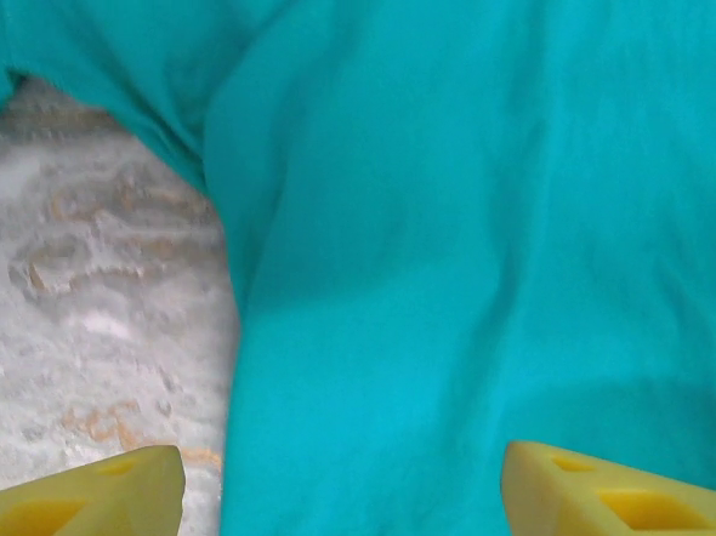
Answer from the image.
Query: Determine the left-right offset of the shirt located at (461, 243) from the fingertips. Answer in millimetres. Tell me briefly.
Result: Maybe 51 millimetres right.
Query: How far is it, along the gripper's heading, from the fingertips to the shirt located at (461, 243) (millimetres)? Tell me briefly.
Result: The shirt located at (461, 243) is 119 millimetres ahead.
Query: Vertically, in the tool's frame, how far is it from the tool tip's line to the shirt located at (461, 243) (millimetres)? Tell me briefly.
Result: I'd say 5 millimetres up.
